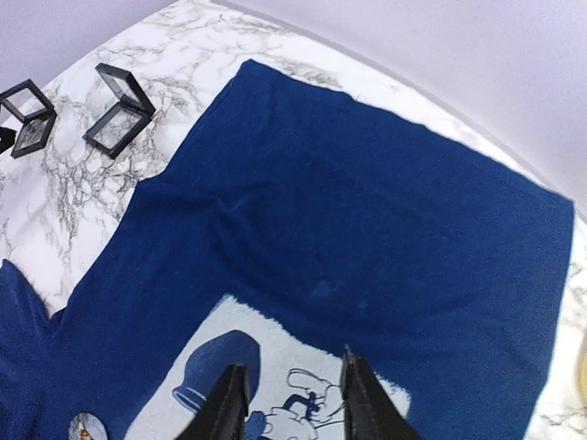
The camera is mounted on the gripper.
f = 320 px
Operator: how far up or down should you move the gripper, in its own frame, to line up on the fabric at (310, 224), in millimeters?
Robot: Down: 35 mm.
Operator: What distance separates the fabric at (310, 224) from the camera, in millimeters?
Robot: Around 269 mm.
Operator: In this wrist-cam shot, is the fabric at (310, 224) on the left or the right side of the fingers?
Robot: Right.
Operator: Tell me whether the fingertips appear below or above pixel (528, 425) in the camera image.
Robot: Above.
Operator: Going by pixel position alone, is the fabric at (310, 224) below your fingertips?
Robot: No.
